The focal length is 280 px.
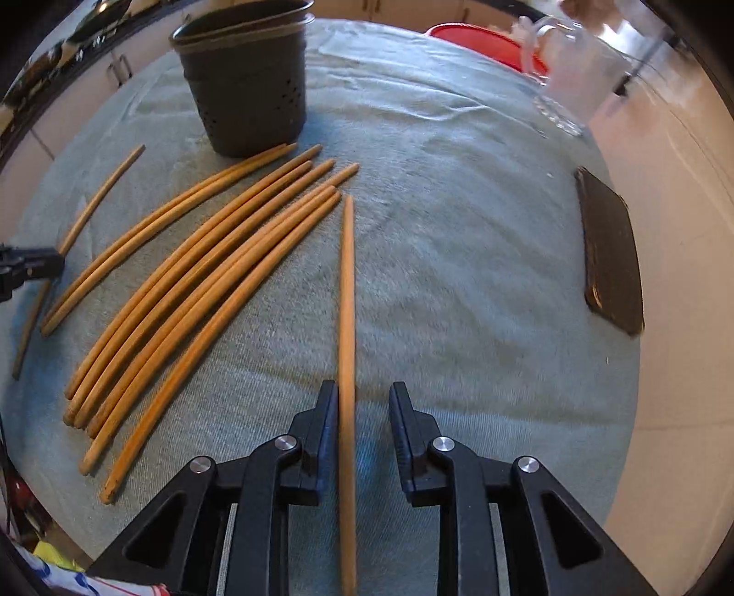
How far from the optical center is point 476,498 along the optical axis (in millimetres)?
56

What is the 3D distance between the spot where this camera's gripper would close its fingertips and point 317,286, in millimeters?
57

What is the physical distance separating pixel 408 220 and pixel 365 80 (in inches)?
6.69

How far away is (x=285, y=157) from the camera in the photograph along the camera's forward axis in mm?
159

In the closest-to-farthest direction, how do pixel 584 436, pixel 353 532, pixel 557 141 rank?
pixel 353 532 < pixel 584 436 < pixel 557 141

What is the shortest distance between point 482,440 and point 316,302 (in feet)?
0.365

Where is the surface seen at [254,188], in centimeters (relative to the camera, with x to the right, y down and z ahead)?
(-6.3, -7.6, 14.5)

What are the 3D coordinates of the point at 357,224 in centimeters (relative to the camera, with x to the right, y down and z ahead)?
(-0.2, -5.1, 15.0)

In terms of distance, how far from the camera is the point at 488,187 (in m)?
0.168

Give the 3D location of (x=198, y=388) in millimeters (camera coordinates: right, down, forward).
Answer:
(-82, 36, 121)

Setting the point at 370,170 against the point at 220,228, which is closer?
the point at 220,228

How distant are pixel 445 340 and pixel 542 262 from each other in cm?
9.4

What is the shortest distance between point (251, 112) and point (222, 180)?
4.7cm

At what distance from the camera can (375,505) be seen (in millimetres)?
114

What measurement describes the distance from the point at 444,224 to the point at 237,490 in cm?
16.3

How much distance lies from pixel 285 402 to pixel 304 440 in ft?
0.150

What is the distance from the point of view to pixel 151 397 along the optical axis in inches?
4.54

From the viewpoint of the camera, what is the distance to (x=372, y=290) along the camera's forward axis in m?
0.141

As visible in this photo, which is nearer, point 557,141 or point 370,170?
point 370,170

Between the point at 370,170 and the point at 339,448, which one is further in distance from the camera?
the point at 370,170

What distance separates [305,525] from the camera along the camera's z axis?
0.108m

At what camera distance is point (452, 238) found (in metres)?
0.154

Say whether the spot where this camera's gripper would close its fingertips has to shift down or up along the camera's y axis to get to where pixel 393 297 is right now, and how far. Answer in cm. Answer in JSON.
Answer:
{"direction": "up", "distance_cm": 4.6}

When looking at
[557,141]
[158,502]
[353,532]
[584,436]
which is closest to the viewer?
[158,502]

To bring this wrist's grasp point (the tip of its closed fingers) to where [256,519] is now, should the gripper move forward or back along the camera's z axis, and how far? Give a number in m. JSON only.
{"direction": "back", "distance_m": 0.080}

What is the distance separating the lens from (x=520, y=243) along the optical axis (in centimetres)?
15.9

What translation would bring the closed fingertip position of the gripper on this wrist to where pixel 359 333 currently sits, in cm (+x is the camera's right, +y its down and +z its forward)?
(-0.2, -2.9, 0.6)
